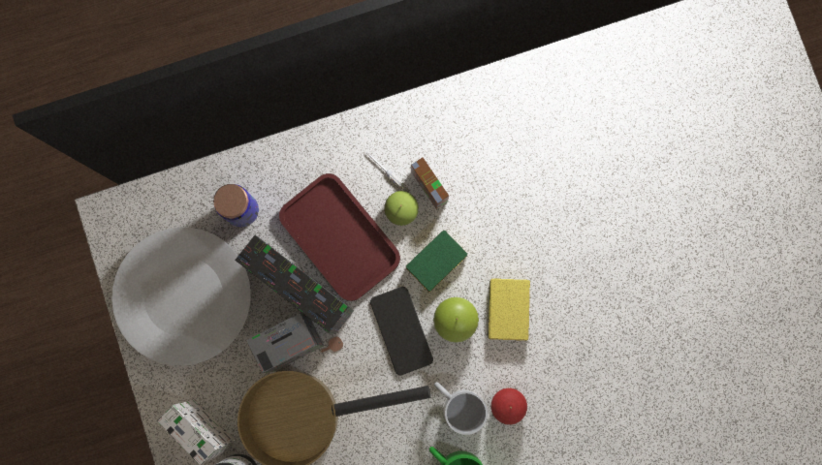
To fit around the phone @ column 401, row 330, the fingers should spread 0.07 metres.
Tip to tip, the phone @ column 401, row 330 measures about 0.15 metres.
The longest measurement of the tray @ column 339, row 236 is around 0.22 metres.
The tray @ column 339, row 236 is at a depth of 1.98 metres.
